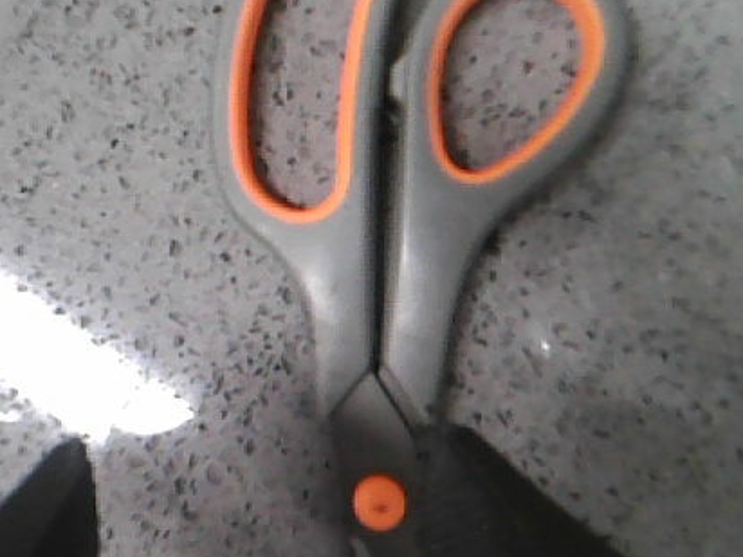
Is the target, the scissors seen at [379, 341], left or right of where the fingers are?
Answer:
Looks like right.
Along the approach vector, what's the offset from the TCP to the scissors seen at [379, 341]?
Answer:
54 millimeters more.
